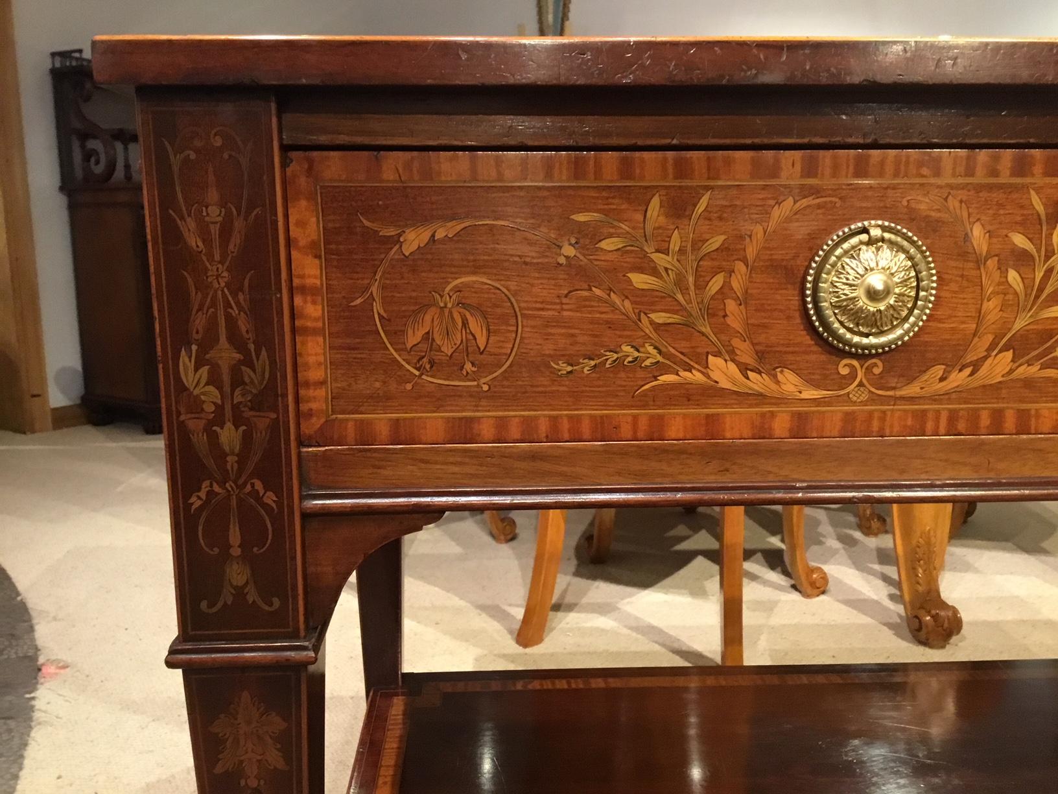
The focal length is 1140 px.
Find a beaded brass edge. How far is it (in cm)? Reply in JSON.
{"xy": [836, 259], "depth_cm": 49.8}
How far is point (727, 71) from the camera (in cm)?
47.5
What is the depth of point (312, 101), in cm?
48.3
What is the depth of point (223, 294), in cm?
48.6
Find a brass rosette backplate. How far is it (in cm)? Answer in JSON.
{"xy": [870, 287], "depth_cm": 49.9}
